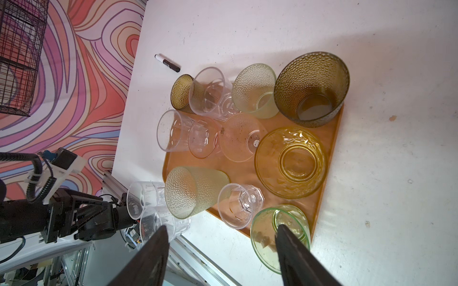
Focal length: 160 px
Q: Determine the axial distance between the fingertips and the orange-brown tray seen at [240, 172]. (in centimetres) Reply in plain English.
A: Looking down the gripper's axis, the fingertips are behind the orange-brown tray seen at [240, 172] by 20.6 centimetres.
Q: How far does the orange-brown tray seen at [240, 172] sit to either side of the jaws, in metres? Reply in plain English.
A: The arm's lateral step to align the jaws with the orange-brown tray seen at [240, 172] is 0.046 metres to the right.
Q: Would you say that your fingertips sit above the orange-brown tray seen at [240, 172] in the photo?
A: No.
